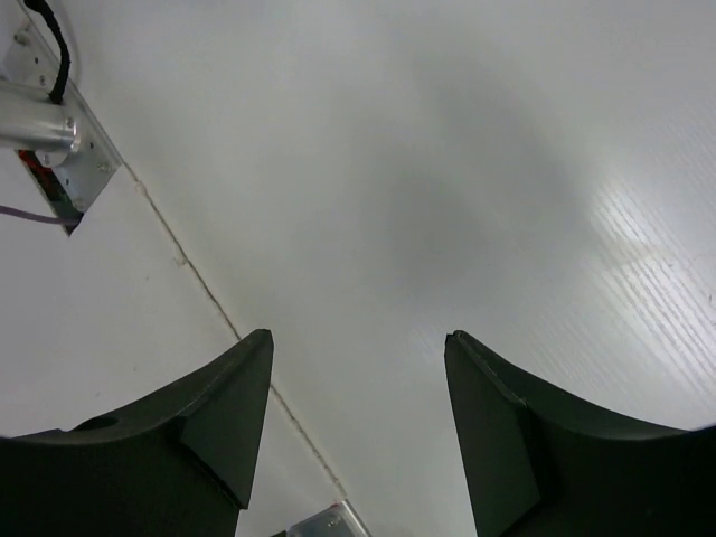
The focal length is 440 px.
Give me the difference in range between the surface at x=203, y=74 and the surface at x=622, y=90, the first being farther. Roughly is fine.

5 inches.

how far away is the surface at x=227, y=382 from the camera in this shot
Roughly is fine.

4 inches.

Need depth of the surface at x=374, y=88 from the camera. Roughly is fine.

13 inches.

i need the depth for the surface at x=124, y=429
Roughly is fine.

3 inches.

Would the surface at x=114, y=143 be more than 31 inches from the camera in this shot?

No.

